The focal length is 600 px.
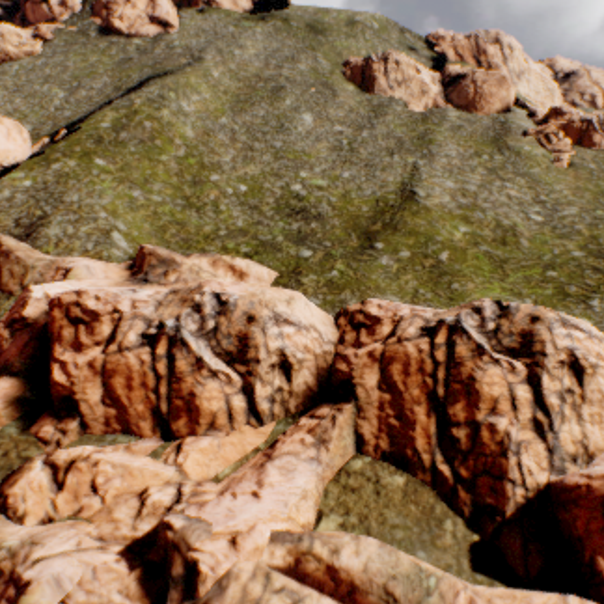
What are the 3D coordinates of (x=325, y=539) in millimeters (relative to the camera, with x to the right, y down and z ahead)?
(1001, 9688, 24475)

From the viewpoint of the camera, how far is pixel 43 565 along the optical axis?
24.8m

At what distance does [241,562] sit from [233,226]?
1528 inches

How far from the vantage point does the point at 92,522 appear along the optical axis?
2844 centimetres

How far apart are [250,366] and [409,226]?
26.9 metres

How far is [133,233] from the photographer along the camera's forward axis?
53.4 m

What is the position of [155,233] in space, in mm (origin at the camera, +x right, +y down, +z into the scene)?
(-13167, -6242, 54528)

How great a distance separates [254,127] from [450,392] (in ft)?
171

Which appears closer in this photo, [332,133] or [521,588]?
[521,588]

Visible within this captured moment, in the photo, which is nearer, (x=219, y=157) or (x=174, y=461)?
(x=174, y=461)

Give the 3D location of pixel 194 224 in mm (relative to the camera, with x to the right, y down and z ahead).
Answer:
(-10189, -7509, 57637)

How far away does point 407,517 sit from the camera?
2799 cm

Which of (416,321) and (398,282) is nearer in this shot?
(416,321)

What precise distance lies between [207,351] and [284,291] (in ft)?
22.5

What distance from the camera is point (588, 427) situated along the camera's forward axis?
97.7 ft

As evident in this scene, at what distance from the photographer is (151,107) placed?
70316mm

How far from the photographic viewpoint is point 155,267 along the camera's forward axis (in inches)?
1836

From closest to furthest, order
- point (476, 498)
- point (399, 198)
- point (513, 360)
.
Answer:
point (476, 498) → point (513, 360) → point (399, 198)

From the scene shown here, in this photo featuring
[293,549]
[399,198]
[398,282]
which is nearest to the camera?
[293,549]

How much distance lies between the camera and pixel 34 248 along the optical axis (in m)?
49.9

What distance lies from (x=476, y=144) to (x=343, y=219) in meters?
24.8

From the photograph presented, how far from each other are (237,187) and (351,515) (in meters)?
43.2

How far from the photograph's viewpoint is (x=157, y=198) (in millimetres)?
59271
